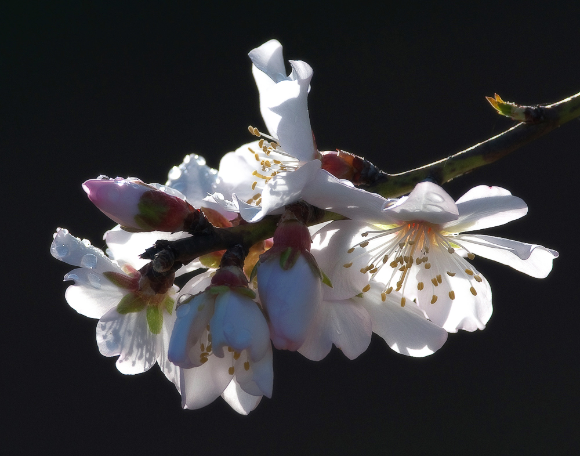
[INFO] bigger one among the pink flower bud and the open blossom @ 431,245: The open blossom
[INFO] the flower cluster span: 77 millimeters
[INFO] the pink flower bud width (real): 7 millimeters
